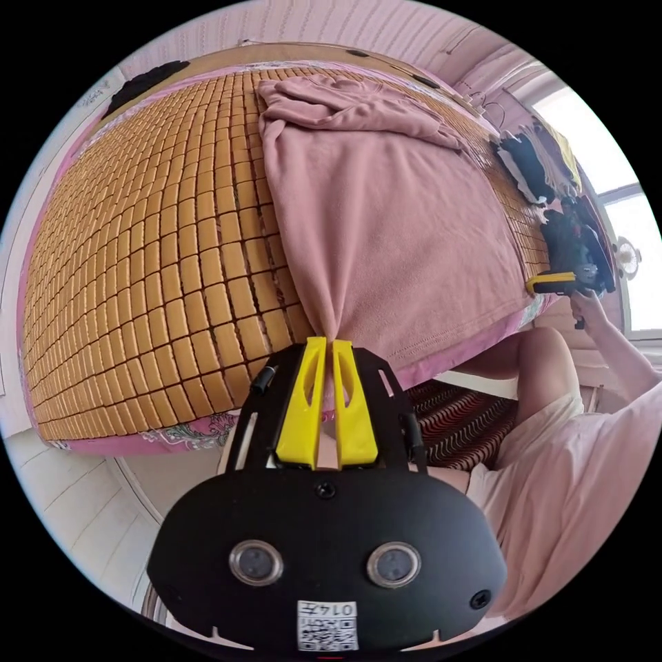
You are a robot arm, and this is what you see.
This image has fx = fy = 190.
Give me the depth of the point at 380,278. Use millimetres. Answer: roughly 198mm
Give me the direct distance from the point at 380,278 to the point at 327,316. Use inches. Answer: roughly 2.9in
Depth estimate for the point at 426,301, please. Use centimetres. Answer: roughly 21.5cm
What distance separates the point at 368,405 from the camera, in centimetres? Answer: roughly 7.9cm
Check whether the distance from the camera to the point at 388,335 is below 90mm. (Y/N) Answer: N
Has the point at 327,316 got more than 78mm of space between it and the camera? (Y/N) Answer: Y
